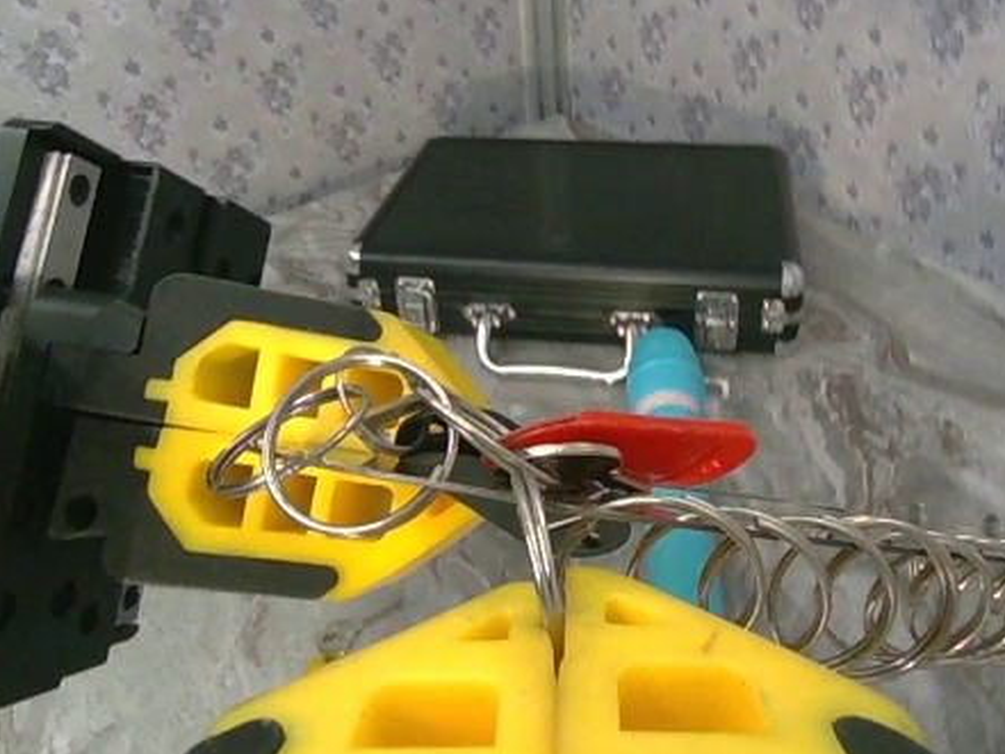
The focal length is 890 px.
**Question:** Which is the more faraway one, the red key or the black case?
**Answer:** the black case

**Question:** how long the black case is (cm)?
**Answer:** approximately 29.0 cm

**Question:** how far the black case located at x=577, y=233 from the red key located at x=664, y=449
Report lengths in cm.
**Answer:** approximately 48.1 cm

